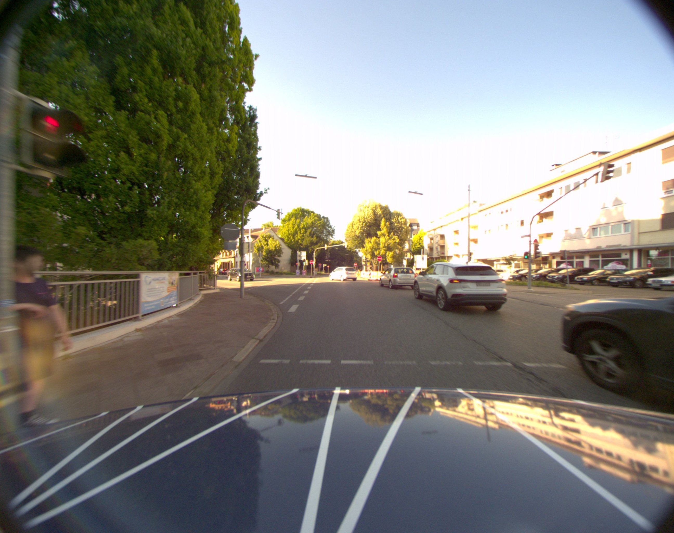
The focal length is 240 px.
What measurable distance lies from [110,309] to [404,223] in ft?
176

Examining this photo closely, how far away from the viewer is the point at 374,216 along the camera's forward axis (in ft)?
171

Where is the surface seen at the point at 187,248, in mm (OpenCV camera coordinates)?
(-6832, -945, 10694)

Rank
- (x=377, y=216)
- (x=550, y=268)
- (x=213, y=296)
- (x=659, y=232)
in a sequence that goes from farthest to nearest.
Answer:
(x=377, y=216)
(x=550, y=268)
(x=659, y=232)
(x=213, y=296)

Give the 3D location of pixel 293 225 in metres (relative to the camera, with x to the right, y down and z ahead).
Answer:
(-13.05, -12.49, 68.25)

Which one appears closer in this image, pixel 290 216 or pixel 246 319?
pixel 246 319

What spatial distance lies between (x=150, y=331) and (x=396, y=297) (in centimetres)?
1030

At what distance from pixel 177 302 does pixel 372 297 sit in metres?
8.68

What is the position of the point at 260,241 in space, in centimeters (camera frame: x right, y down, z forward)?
(-1823, -641, 5565)

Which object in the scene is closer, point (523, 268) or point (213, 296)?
point (213, 296)

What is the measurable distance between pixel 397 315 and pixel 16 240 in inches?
401

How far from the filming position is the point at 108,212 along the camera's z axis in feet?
25.8

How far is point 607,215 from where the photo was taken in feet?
78.5

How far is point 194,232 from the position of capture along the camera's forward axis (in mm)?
10331

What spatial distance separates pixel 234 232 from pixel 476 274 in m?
11.0

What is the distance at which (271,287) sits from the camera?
20356mm

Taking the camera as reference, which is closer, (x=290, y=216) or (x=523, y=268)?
(x=523, y=268)

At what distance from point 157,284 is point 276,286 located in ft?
48.9

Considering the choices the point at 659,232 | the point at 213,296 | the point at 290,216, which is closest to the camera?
the point at 213,296

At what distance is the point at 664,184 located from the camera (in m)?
19.8

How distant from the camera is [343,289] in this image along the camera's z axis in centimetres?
1782

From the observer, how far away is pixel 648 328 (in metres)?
2.33

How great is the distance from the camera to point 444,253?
57511 millimetres
